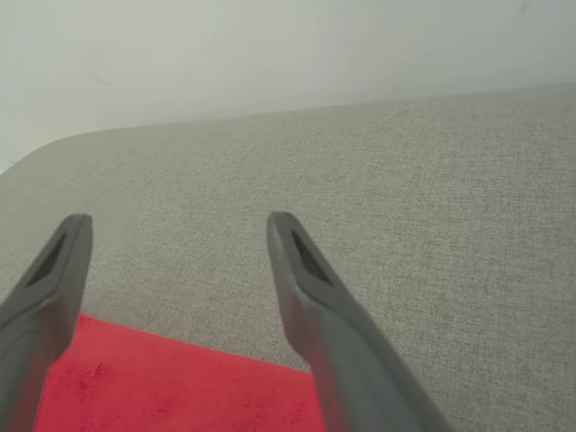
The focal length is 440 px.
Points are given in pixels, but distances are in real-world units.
distance from point (x=517, y=13) to point (x=177, y=158): 314 mm
d(point (x=294, y=265), point (x=545, y=31)): 417 mm
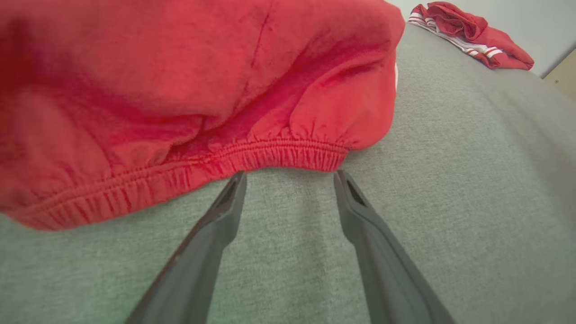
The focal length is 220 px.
distance from point (x=287, y=286) to the waistband at pixel (x=279, y=155): 62 mm
d(point (x=49, y=158), point (x=48, y=160)): 1 mm
